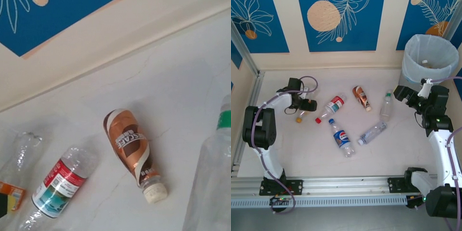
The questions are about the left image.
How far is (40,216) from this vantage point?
17.95 inches

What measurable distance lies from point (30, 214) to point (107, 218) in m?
0.150

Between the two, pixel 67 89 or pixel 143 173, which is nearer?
pixel 143 173

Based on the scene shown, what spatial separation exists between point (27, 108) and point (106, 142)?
1.253ft

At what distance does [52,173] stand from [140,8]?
376mm

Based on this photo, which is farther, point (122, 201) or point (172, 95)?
point (172, 95)

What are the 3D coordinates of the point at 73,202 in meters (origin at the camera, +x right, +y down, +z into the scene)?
(-0.080, 0.166, 0.479)

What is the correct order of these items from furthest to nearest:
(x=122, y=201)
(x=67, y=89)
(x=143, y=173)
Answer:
(x=67, y=89) → (x=122, y=201) → (x=143, y=173)

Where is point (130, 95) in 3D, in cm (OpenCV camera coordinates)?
(3.1, -4.3, 52.8)

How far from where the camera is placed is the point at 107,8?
1.710 ft

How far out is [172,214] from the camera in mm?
360

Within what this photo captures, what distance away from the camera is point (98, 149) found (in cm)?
50.7

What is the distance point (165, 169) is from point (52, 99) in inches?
16.83

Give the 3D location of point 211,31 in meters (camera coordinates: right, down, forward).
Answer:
(0.185, -0.162, 0.478)

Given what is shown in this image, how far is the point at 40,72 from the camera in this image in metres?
0.716

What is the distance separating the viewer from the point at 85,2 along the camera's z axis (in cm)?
51.2

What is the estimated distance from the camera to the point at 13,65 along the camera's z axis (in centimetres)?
70.3

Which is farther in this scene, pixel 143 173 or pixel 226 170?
pixel 143 173

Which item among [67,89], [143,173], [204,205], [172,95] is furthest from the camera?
[67,89]

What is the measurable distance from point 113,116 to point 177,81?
142mm

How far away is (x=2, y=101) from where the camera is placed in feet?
2.853

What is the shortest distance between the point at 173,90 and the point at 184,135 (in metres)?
0.096

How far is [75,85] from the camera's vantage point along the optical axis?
674mm
